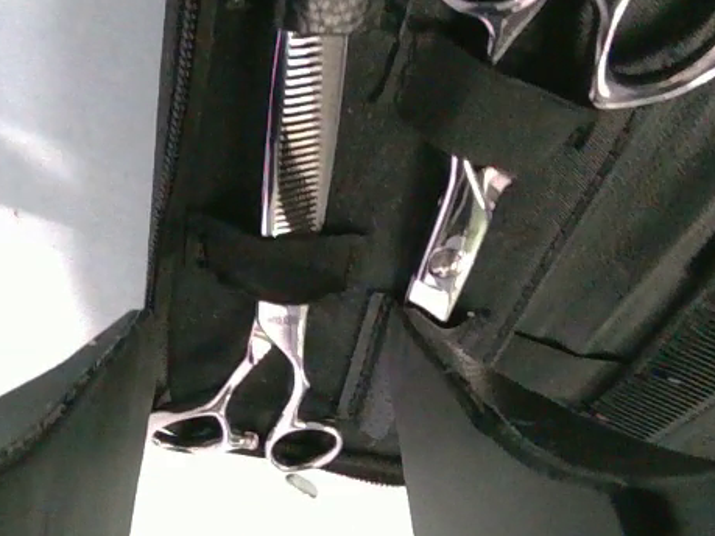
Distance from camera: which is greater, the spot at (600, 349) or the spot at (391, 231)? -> The spot at (600, 349)
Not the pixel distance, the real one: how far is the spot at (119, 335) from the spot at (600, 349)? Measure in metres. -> 0.115 m
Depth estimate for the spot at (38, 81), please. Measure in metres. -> 0.130 m
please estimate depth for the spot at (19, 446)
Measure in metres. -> 0.073 m
